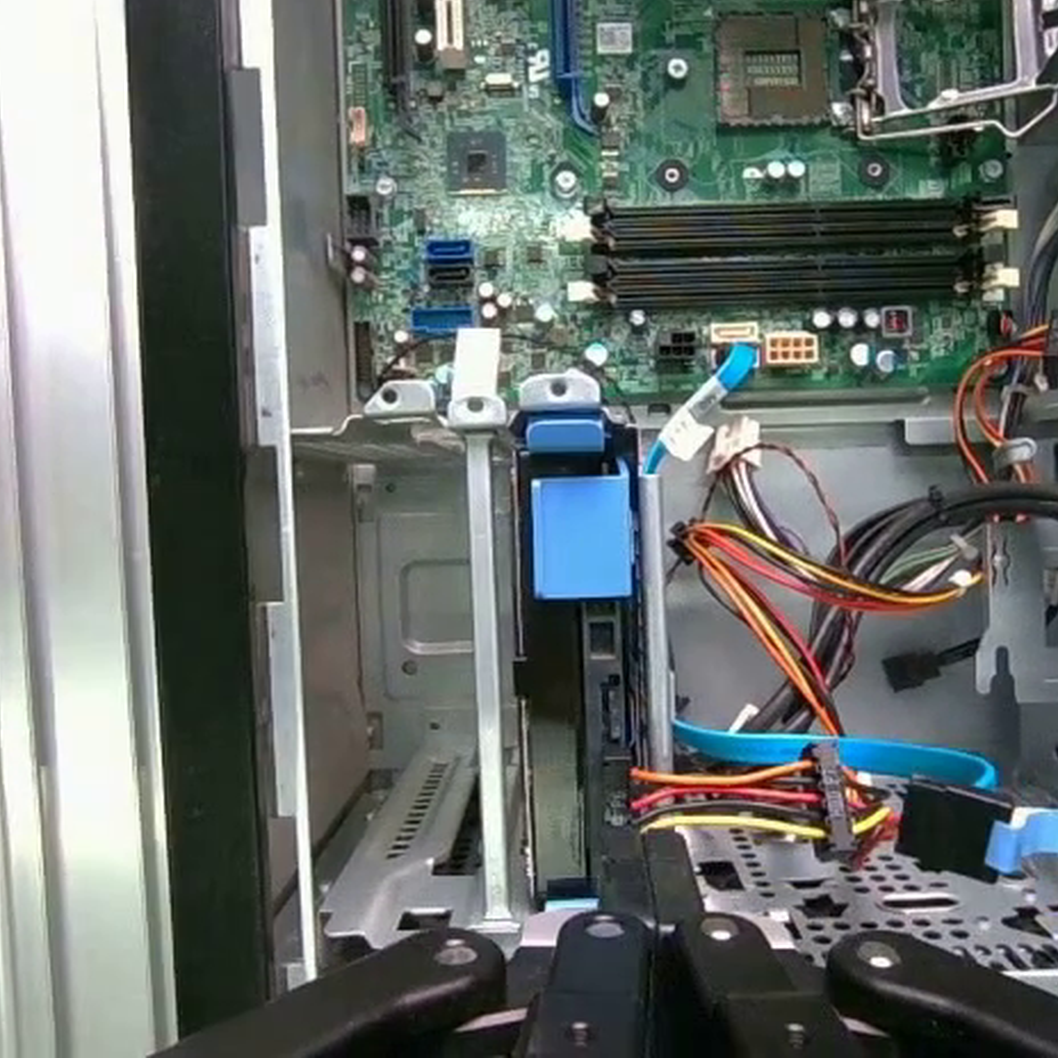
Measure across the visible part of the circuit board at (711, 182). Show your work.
Real span ≈ 24.5 cm
Edges: (345, 182), (1004, 182)
Span in pixels = 1004 − 345 = 659 px
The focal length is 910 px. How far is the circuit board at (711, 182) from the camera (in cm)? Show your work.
Distance = focal length × real span / span in pixels = 910 × 24.5 / 659 = 33.8 cm
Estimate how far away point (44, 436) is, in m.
0.352
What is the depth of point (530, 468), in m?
0.197
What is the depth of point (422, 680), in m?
0.351
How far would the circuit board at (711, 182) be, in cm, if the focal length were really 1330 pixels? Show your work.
Distance = focal length × real span / span in pixels = 1330 × 24.5 / 659 = 49.4 cm
